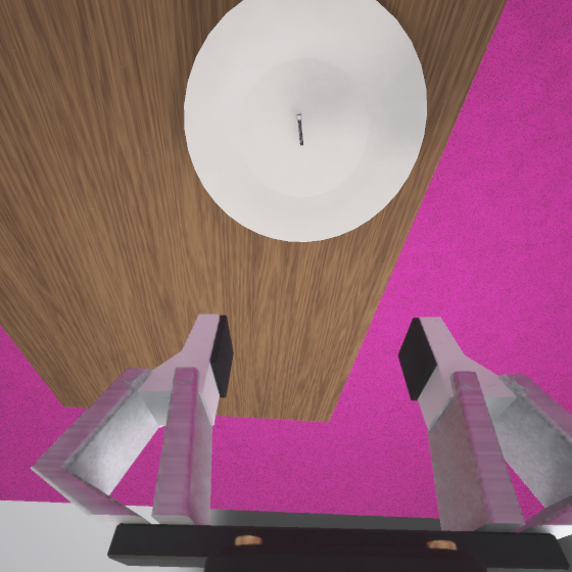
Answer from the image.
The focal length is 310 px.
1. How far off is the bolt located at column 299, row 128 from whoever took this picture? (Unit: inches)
12.5 inches
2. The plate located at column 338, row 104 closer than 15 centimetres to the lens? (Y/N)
N
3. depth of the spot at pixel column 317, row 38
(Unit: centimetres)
27.0 centimetres
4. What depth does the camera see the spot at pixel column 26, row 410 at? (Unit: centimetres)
213.9 centimetres
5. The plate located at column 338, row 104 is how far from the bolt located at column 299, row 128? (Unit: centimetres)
4.3 centimetres
